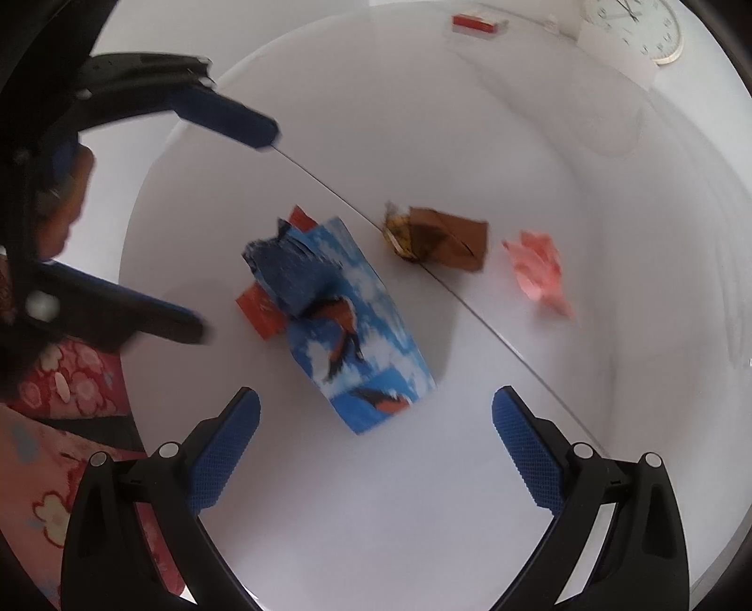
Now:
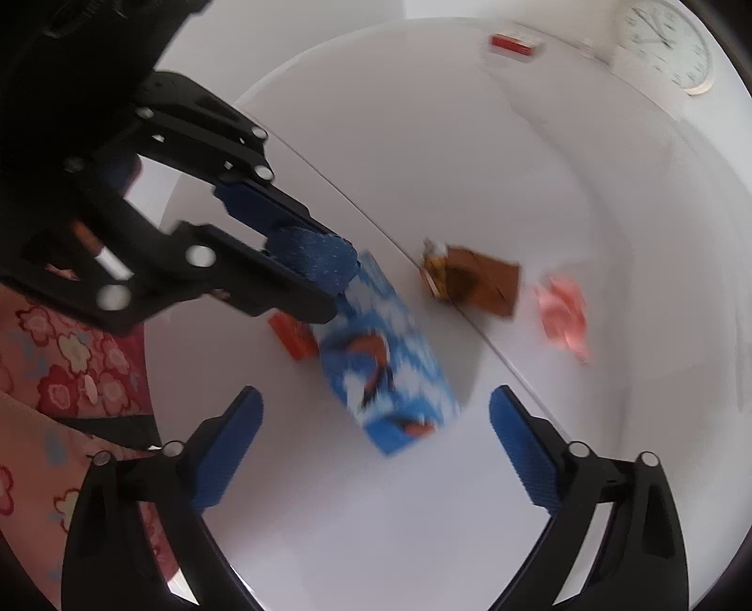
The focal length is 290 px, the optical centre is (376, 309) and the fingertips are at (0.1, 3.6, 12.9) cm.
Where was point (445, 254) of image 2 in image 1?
[407, 213]
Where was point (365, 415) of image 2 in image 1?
[332, 388]
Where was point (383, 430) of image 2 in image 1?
[353, 406]
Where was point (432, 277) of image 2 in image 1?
[395, 236]
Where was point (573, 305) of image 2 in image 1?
[546, 256]
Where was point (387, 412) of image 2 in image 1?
[356, 385]
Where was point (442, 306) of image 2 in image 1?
[408, 265]
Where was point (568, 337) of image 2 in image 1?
[544, 287]
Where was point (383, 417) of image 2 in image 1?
[351, 391]
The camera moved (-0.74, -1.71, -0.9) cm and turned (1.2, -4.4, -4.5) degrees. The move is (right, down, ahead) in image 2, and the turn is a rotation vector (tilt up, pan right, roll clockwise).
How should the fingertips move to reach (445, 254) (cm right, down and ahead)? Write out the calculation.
Match in image 1: (407, 213)
Lens distortion: small
With the camera's turn undone = (407, 213) rotated by (-1.2, 4.4, 4.5) degrees = (437, 222)
Shift in y = 222 - 254 = -32 px
Pixels from centre = 222 - 309 = -87 px
Depth = (focal length · move down - pixels from centre · move ahead) / shift = (290 · (-1.71) - (-87) · (-0.9)) / (-32) = (-495.9 - 78.3) / (-32) = -574.2 / (-32) = 17.9 cm
Right of the camera ≈ 4.4 cm
Down from the camera ≈ -3.5 cm
From the fingertips = (right, down, depth) - fingertips = (4.4, -3.5, 17.9) - (0.1, 3.6, 12.9) = (4.3, -7.1, 5.0) cm
If I closed now, would that point be between the fingertips? no
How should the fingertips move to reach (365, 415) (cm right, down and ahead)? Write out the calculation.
Match in image 1: (332, 388)
Lens distortion: too large to triangulate
Depth ≈ 13.1 cm
Right of the camera ≈ -0.5 cm
Down from the camera ≈ 5.0 cm
From the fingertips = (right, down, depth) - fingertips = (-0.5, 5.0, 13.1) - (0.1, 3.6, 12.9) = (-0.6, 1.4, 0.2) cm
If I closed now, would that point be between the fingertips? maybe
